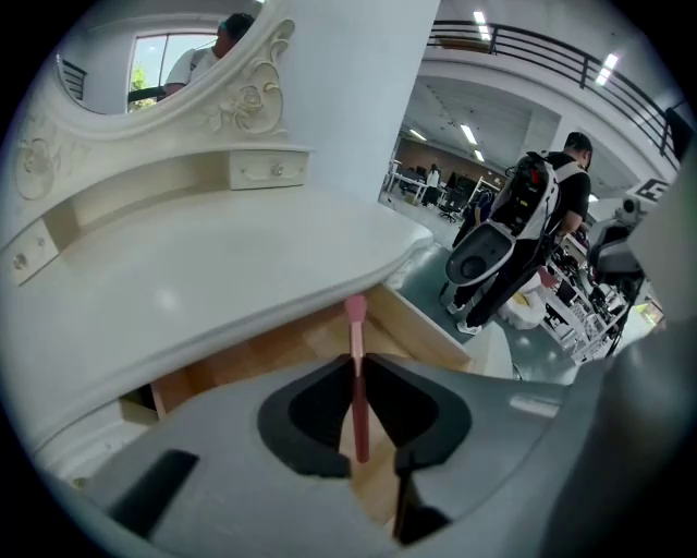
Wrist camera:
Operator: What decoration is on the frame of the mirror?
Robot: The mirror frame has raised carvings of flowers and curling scrolls.
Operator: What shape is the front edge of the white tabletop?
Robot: The front edge of the white tabletop is curved.
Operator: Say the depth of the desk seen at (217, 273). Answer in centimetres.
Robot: 12.3 cm
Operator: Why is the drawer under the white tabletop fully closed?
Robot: It isn't closed; it's pulled open.
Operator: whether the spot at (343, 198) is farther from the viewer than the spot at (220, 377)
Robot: yes
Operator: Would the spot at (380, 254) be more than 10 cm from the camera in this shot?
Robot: yes
